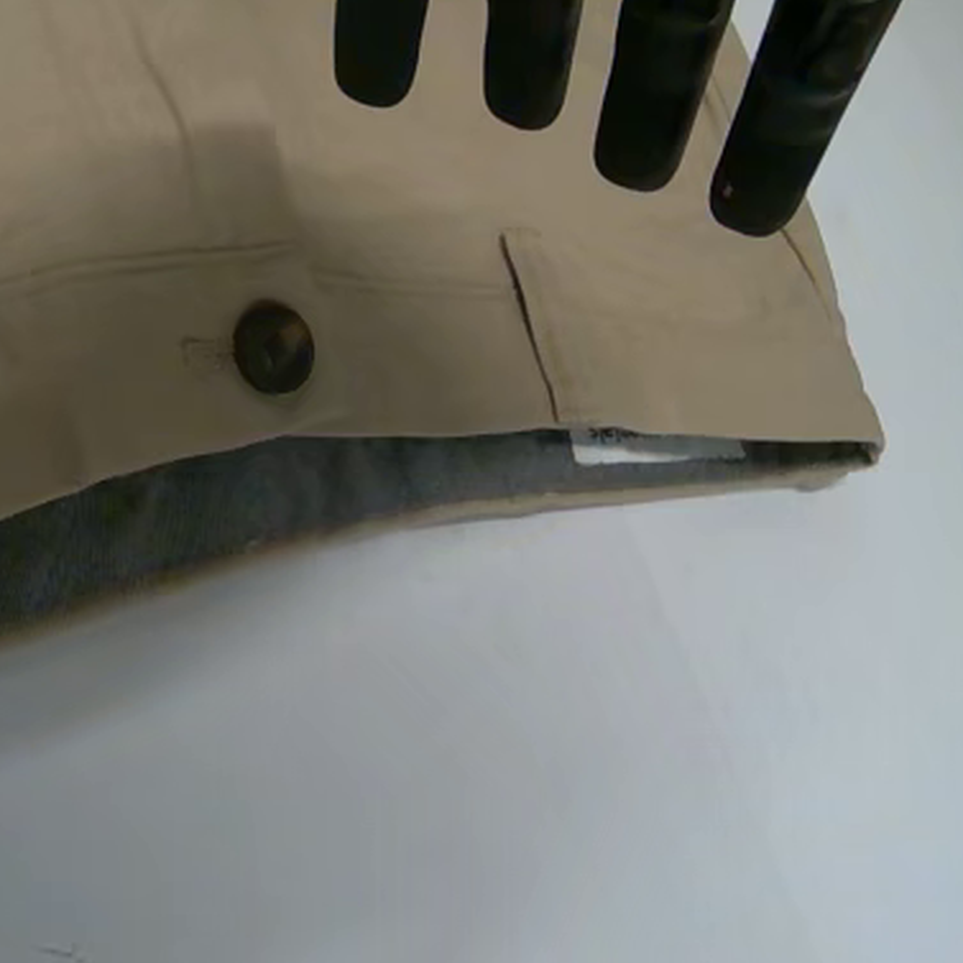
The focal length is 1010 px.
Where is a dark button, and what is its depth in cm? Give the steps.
Location: (269, 335)
Edge pixels: (273, 302), (273, 394)
Apparent size = 394 − 302 = 92 px
Actual size ≈ 1.9 cm
Distance = focal length × actual size ÷ apparent size = 1010 × 1.9 ÷ 92 = 20.9 cm
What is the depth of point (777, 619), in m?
0.281
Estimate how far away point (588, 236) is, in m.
0.281
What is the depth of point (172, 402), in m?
0.183
